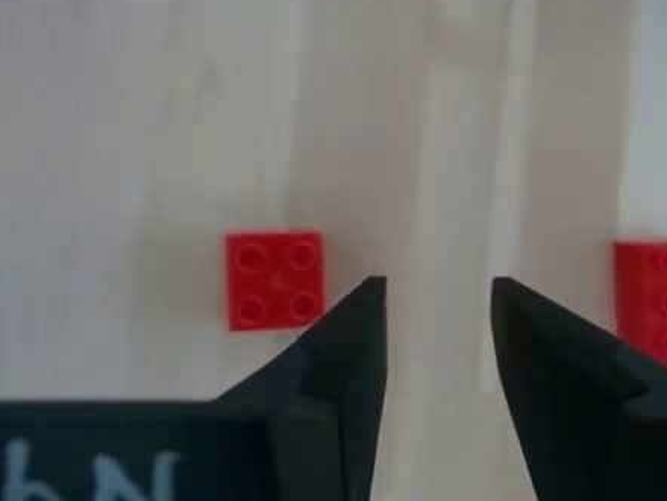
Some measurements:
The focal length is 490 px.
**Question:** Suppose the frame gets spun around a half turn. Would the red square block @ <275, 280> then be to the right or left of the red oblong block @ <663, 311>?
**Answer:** right

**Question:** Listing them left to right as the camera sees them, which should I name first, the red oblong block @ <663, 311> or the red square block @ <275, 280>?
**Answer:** the red square block

